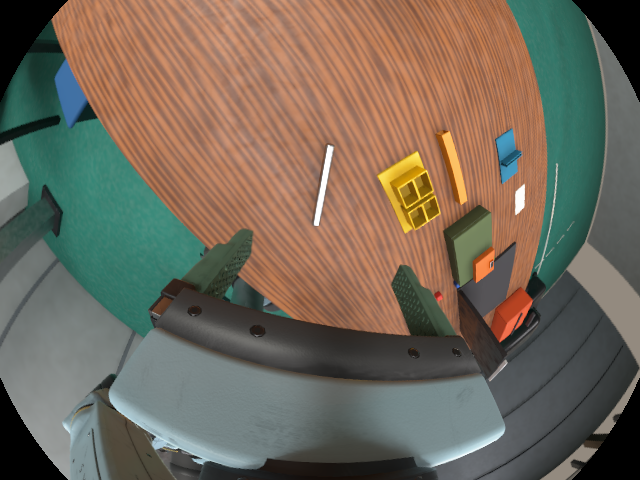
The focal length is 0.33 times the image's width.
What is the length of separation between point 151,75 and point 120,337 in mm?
2839

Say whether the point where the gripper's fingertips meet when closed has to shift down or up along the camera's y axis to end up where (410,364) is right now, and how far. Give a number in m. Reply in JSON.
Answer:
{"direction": "down", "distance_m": 0.024}

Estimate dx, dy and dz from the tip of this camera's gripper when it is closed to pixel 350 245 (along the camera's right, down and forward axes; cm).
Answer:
(6.3, -0.2, 30.9)

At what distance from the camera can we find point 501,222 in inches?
19.71

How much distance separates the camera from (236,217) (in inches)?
15.28

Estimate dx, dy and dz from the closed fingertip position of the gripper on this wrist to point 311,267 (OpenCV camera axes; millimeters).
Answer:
(-24, 49, 327)

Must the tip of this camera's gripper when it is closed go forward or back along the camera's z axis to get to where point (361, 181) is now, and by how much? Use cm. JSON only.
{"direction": "forward", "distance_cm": 23.3}

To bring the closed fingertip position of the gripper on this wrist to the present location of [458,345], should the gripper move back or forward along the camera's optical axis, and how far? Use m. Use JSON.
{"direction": "back", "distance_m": 0.089}

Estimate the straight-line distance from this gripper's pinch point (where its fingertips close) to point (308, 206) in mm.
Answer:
260

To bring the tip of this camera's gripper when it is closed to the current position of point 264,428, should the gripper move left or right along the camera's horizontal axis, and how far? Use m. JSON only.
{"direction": "left", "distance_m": 0.016}

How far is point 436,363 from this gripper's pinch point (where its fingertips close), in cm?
10.7

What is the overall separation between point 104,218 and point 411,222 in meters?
1.953

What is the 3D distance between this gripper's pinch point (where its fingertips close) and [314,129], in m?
0.265

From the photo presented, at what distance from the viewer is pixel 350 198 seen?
401 millimetres

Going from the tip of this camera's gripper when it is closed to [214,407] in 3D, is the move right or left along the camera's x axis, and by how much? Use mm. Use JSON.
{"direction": "left", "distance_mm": 27}

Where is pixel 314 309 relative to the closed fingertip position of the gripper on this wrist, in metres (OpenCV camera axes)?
(-0.020, 0.179, 0.409)

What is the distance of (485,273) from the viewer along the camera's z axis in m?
0.502

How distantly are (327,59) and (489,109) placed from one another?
15.48 inches

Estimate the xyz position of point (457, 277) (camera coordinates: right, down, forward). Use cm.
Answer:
(41.6, 11.3, 53.4)

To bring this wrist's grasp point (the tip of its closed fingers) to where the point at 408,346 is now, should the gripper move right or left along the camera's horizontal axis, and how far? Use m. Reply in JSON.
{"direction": "right", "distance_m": 0.025}
